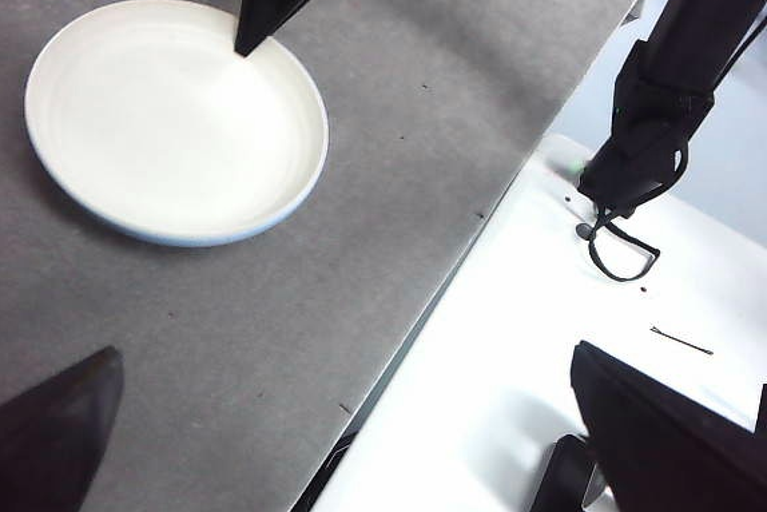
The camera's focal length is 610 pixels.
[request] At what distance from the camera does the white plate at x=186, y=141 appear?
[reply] 49.3 centimeters, roughly.
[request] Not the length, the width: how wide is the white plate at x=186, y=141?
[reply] Around 22.8 centimeters across.
